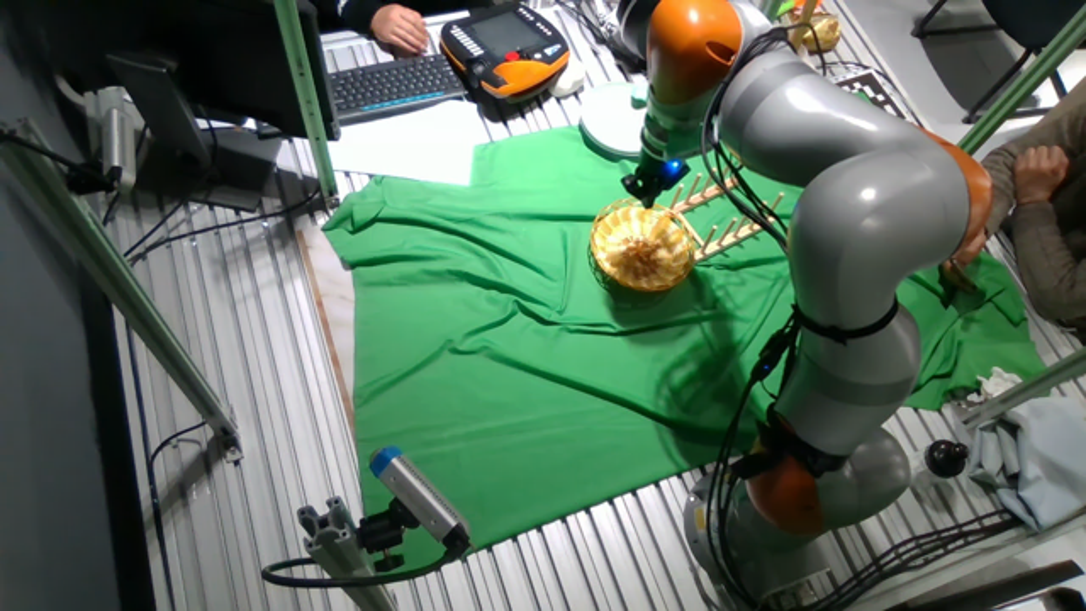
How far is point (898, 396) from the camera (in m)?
0.879
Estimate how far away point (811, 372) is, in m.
0.906
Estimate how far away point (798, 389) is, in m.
0.934
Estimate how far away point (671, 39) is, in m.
1.013
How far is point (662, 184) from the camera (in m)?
1.327
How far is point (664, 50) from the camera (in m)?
1.030
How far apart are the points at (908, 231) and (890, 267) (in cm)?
3.9
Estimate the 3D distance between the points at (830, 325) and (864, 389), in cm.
9.7
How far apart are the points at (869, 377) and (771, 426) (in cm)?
15.3
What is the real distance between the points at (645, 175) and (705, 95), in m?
0.231
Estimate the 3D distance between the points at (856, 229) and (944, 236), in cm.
9.7
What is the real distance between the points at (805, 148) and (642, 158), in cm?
41.9
